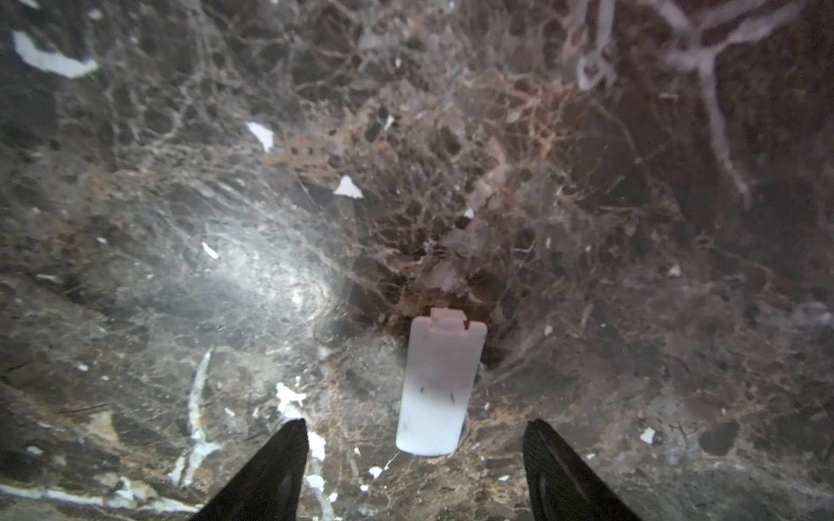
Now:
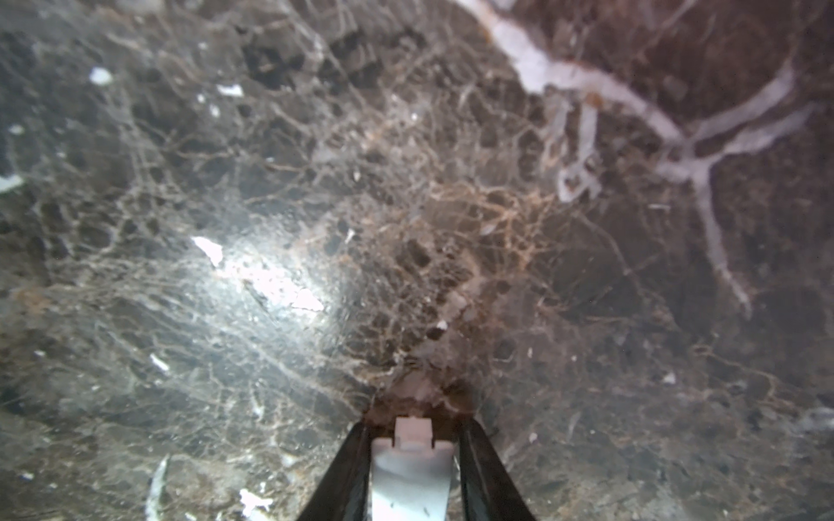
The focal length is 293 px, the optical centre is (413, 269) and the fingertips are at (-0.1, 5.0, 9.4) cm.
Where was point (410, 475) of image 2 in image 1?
[443, 357]
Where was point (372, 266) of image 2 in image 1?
[408, 153]
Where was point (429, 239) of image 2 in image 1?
[461, 126]
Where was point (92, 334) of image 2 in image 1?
[151, 221]
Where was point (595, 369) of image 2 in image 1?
[607, 260]
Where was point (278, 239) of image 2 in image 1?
[324, 125]
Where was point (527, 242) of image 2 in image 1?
[549, 130]
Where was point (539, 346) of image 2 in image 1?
[556, 235]
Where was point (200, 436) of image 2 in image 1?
[243, 327]
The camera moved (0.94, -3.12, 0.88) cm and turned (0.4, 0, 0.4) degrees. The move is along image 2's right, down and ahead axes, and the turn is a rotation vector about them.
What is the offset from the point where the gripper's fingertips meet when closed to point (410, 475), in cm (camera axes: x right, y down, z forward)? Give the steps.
Same point in image 1: (443, 357)
Lens distortion: small
With the camera's turn undone = (443, 357) rotated by (-0.4, 0, -0.4) degrees = (444, 359)
Shift in y = 359 - 475 = -116 px
Pixels from centre = 359 - 269 = 90 px
Depth = (focal length · move down - pixels from centre · move ahead) / shift = (293 · (-3.12) - 90 · 0.88) / (-116) = (-914.16 - 79.2) / (-116) = -993.36 / (-116) = 8.6 cm
Right of the camera ≈ -0.1 cm
Down from the camera ≈ 5.7 cm
Offset = (right, down, depth) - fingertips = (-0.1, 5.7, 8.6) - (-0.1, 5.0, 9.4) = (0.0, 0.7, -0.8) cm
If I closed now, would that point be between the fingertips? yes
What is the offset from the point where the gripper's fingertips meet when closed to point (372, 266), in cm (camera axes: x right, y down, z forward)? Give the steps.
Same point in image 1: (408, 153)
Lens distortion: small
With the camera's turn undone = (408, 153) rotated by (-0.4, 0, -0.4) degrees = (407, 155)
Shift in y = 155 - 266 = -111 px
Pixels from centre = 155 - 269 = -114 px
Depth = (focal length · move down - pixels from centre · move ahead) / shift = (293 · (-3.12) - (-114) · 0.88) / (-111) = (-914.16 - (-100.32)) / (-111) = -813.84 / (-111) = 7.3 cm
Right of the camera = (x - centre x) · depth / focal length = (372 - 413) · 7.3 / 293 = -1.0 cm
Down from the camera = (y - centre y) · depth / focal length = (266 - 269) · 7.3 / 293 = -0.1 cm
Offset = (right, down, depth) - fingertips = (-1.0, -0.1, 7.3) - (-0.1, 5.0, 9.4) = (-0.9, -5.1, -2.1) cm
If I closed now, would that point be between the fingertips? no
